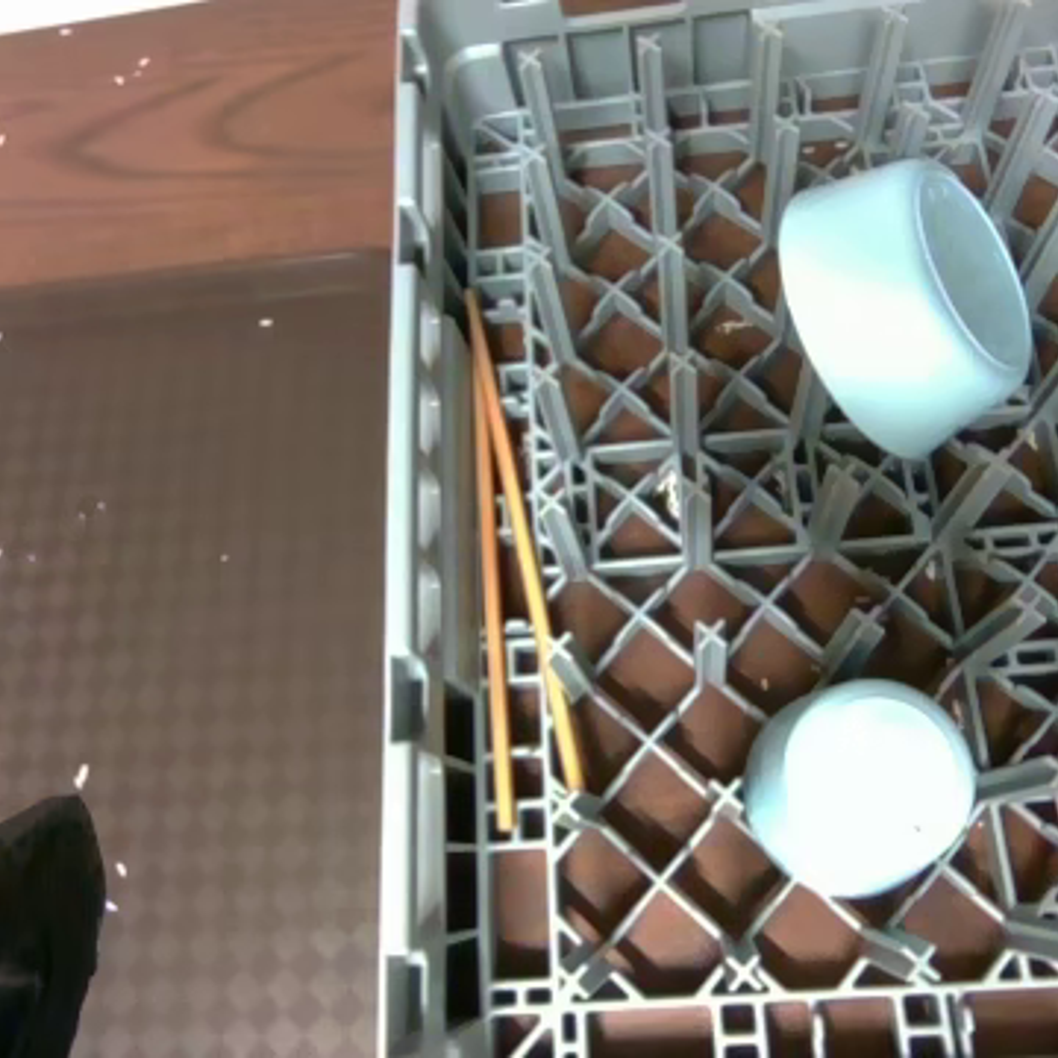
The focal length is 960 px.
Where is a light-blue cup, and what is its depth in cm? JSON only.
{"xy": [856, 777], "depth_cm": 28.9}
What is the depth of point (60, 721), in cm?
43.4
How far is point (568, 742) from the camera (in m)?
0.381
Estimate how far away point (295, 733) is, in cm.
42.0
